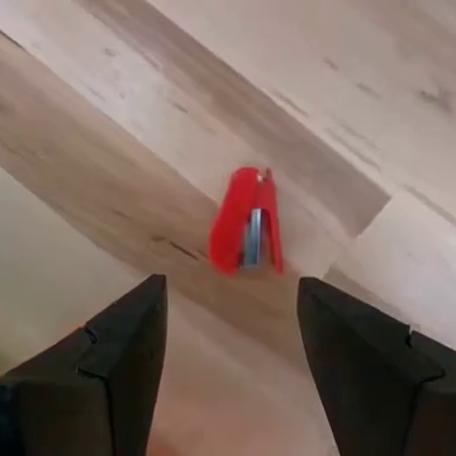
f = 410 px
- TCP correction for the red stapler: Right: 0.6 centimeters; up: 0.8 centimeters.
- the red stapler forward distance from tips along the gripper's axis: 4.3 centimeters.
